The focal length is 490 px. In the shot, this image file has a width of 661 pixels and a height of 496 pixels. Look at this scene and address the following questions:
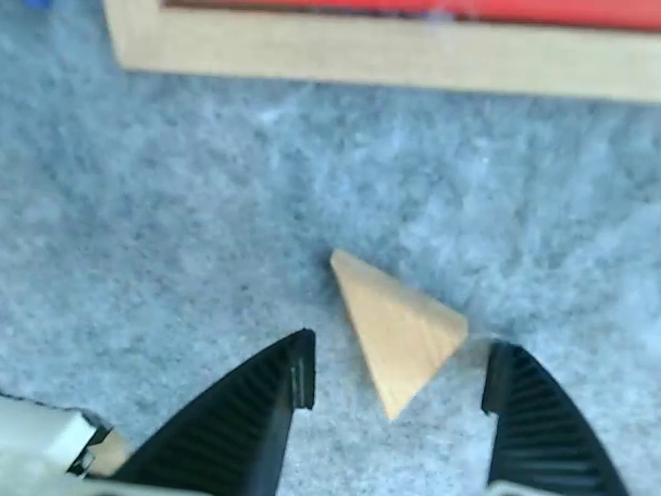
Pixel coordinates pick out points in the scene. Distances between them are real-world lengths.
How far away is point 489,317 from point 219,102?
7.5 centimetres

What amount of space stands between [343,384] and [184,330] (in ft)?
0.146

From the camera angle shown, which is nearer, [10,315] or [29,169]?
[29,169]

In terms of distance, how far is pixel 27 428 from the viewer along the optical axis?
14.5cm

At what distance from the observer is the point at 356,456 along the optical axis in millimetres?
143

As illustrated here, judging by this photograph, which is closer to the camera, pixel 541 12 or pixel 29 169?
pixel 541 12

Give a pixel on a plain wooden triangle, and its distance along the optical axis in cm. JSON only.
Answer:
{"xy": [406, 322], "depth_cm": 10.5}

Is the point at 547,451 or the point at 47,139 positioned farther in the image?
the point at 47,139

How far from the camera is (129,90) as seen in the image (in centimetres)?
10.1

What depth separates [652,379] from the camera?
4.41 inches

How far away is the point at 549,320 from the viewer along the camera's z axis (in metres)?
0.110

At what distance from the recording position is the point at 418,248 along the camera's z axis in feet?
0.350

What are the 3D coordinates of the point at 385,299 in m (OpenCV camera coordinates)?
(0.012, 0.011, 0.106)

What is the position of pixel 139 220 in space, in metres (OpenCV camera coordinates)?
(-0.044, -0.006, 0.116)

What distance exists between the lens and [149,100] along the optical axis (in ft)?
0.332

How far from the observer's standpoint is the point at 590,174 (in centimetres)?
9.3

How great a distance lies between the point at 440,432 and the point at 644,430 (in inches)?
1.97

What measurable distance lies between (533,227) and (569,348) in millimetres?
33
